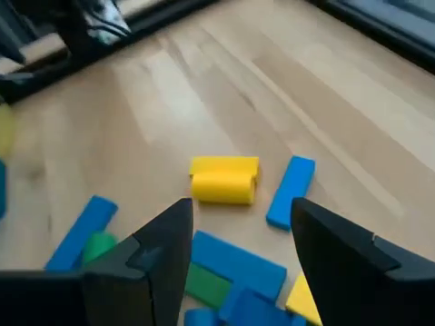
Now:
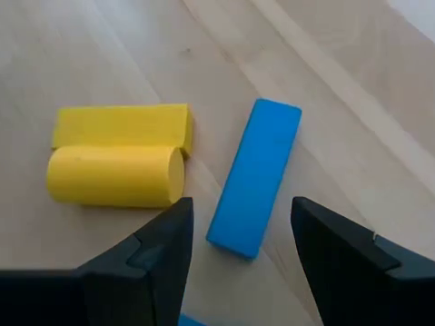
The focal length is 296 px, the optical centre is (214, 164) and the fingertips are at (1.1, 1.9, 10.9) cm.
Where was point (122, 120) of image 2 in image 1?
[225, 163]
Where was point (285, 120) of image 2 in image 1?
[307, 166]
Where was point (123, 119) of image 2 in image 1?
[226, 163]
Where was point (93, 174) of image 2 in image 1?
[213, 185]
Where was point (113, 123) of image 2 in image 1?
[220, 164]
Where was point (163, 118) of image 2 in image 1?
[245, 163]
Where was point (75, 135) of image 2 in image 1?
[202, 169]
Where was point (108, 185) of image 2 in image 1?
[220, 191]
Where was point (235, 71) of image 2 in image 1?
[282, 143]
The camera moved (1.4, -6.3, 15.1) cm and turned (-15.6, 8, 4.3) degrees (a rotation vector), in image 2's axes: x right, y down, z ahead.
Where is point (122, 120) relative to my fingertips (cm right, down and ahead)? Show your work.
Match in image 1: (225, 163)
Lens distortion: small
With the camera's turn undone = (225, 163) rotated by (15.6, -8, -4.3) degrees = (180, 81)
Disparity in x = 180 - 122 = 58 px
Pixels from centre = 180 - 214 = -34 px
Depth = (focal length * move right - pixels from centre * move ahead) / disparity = (296 * 1.4 - (-34) * 15.1) / 58 = (414.4 - (-513.4)) / 58 = 927.8 / 58 = 16.0 cm
Right of the camera = (x - centre x) * depth / focal length = (122 - 214) * 16.0 / 296 = -5.0 cm
Down from the camera = (y - centre y) * depth / focal length = (120 - 164) * 16.0 / 296 = -2.4 cm
Offset = (right, down, depth) - fingertips = (-5.0, -2.4, 16.0) - (1.1, 1.9, 10.9) = (-6.1, -4.3, 5.1) cm
Between the fingers? no
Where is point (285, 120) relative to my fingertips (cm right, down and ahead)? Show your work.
Match in image 1: (307, 166)
Lens distortion: small
With the camera's turn undone = (307, 166) rotated by (15.6, -8, -4.3) degrees = (263, 79)
Disparity in y = 79 - 120 = -41 px
Pixels from centre = 79 - 164 = -85 px
Depth = (focal length * move down - pixels from centre * move ahead) / disparity = (296 * (-6.3) - (-85) * 15.1) / (-41) = (-1864.8 - (-1283.5)) / (-41) = -581.3 / (-41) = 14.2 cm
Right of the camera = (x - centre x) * depth / focal length = (285 - 214) * 14.2 / 296 = 3.4 cm
Down from the camera = (y - centre y) * depth / focal length = (120 - 164) * 14.2 / 296 = -2.1 cm
Offset = (right, down, depth) - fingertips = (3.4, -2.1, 14.2) - (1.1, 1.9, 10.9) = (2.3, -4.0, 3.3) cm
Between the fingers? no
